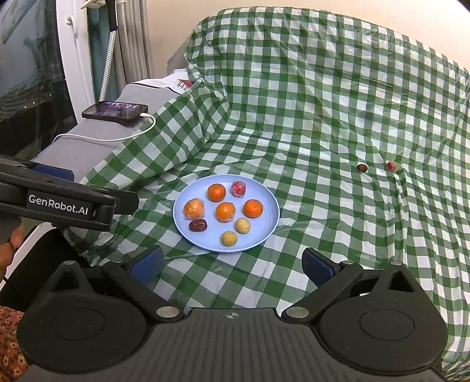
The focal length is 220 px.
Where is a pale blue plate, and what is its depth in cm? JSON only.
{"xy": [263, 226], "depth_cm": 40.3}
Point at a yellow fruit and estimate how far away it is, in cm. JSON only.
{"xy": [242, 224], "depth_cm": 38.9}
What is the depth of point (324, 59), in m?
0.553
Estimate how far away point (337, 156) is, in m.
0.580
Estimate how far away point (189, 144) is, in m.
0.550
